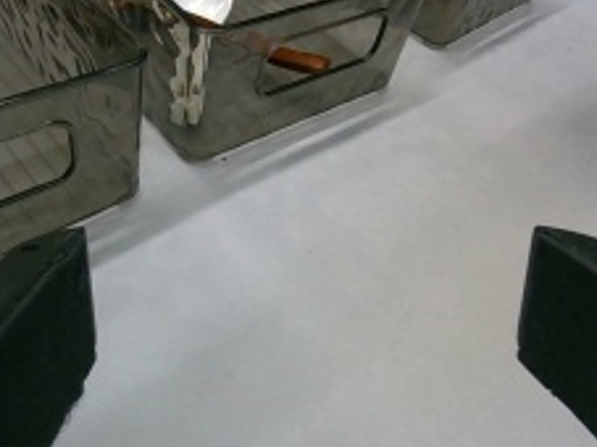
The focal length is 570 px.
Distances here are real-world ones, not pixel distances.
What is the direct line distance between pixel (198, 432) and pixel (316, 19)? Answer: Around 183 mm.
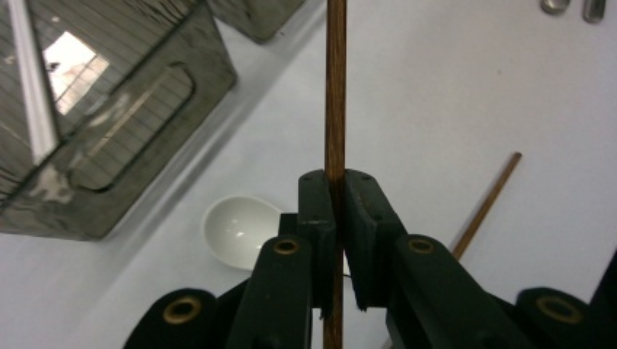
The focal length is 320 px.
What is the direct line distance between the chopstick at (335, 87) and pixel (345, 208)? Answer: Around 34 mm.
